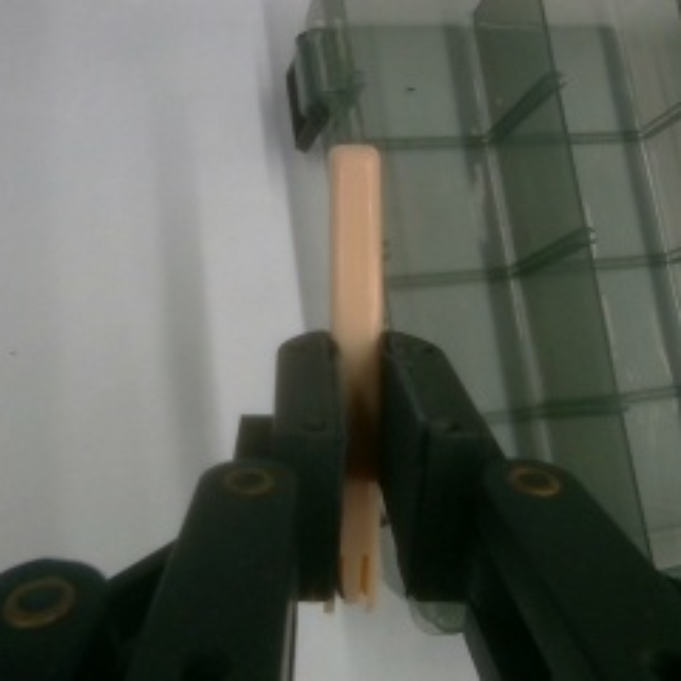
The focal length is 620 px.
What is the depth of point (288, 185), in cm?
20.3
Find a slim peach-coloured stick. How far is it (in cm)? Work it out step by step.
Pixel: (358, 313)
Edge pixels: (354, 145), (364, 602)
Size in pixels = sqrt((364 - 354)^2 + (602 - 145)^2) = 457 px
True size: about 6.8 cm
Distance from the camera = focal length * true size / size in pixels = 620 * 6.8 / 457 = 9.2 cm
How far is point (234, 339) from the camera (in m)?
0.19
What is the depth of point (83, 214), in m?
0.19
